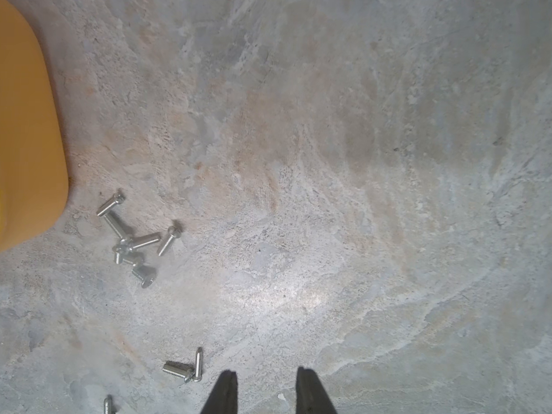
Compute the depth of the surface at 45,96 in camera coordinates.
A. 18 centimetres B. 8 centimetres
A
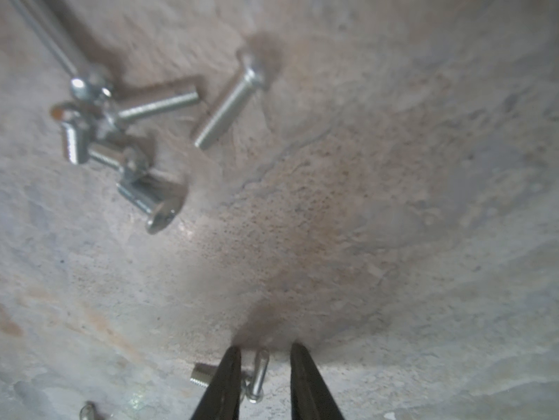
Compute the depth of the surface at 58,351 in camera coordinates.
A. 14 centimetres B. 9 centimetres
B
